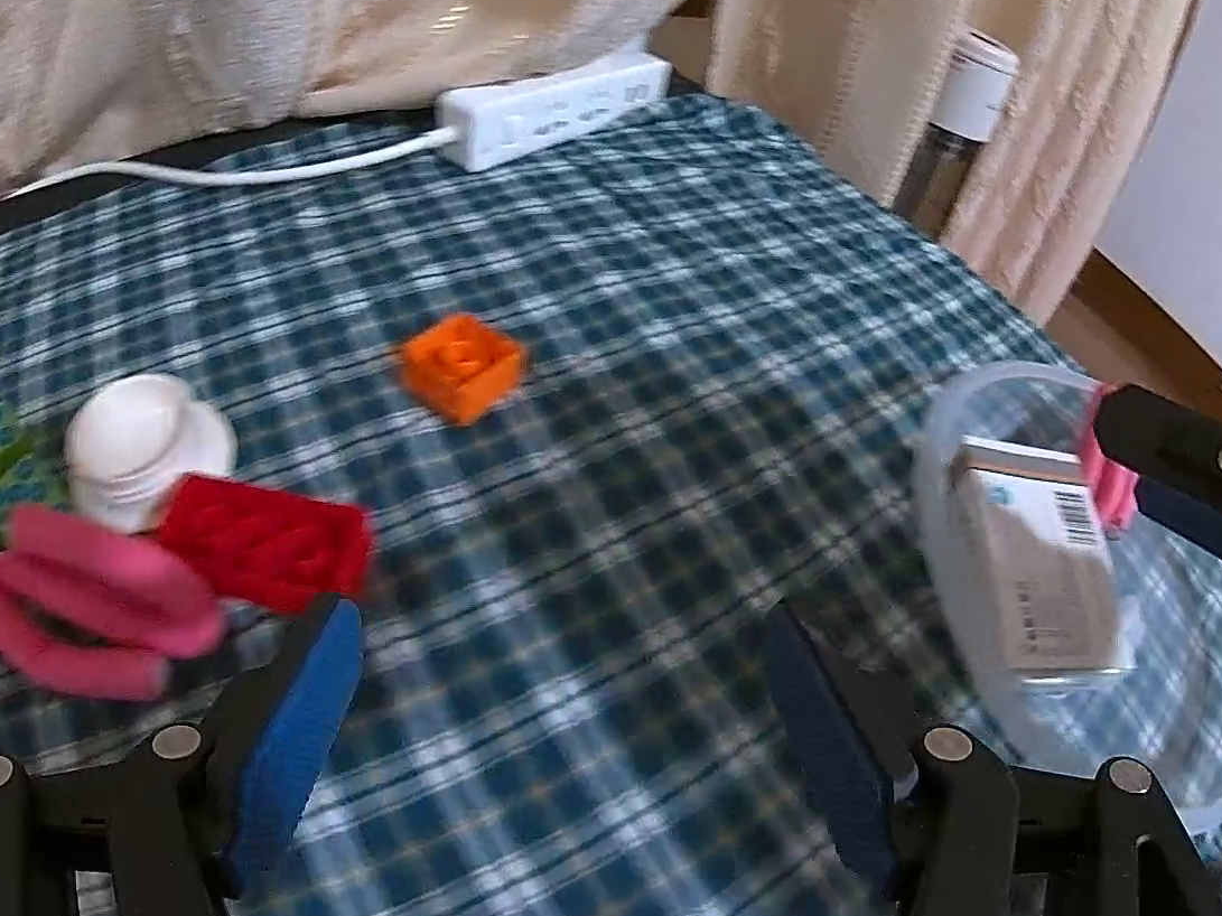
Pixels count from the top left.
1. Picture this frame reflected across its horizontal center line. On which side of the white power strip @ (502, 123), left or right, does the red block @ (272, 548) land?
Left.
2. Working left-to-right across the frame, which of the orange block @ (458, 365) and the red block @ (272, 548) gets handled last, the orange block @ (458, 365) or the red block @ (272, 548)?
The orange block.
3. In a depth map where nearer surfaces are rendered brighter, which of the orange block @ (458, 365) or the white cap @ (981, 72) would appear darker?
The white cap.
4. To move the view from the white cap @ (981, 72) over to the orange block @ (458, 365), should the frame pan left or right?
Left.
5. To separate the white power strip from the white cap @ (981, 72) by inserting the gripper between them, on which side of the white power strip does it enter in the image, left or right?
Right.
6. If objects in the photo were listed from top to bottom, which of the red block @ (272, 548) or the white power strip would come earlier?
The white power strip.
